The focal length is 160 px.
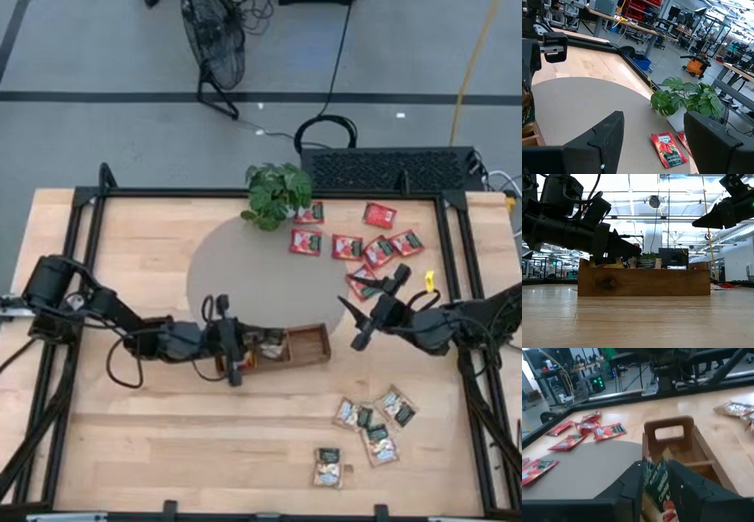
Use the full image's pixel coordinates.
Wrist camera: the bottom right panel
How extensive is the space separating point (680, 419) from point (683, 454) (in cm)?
5.7

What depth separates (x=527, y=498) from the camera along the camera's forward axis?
0.790 ft

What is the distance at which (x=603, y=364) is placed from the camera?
547.7 centimetres

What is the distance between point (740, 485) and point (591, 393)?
17.226 feet

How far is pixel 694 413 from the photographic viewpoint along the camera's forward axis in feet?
1.194

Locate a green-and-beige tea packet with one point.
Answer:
(656, 481)

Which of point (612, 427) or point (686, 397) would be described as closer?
point (612, 427)

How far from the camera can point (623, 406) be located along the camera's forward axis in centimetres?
53.0

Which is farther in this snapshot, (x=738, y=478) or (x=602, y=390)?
(x=602, y=390)

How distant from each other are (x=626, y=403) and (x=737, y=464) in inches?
16.02

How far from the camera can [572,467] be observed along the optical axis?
0.288 m

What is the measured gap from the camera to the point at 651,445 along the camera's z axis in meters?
0.238

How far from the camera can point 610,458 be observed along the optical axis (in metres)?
0.283

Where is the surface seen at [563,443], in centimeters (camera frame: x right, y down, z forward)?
(-17.2, 2.1, 36.0)

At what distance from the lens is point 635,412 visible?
456 millimetres

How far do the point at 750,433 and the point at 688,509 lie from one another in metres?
0.249

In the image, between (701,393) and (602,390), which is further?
(602,390)

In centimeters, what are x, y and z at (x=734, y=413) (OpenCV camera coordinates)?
(19.6, -4.3, 31.5)
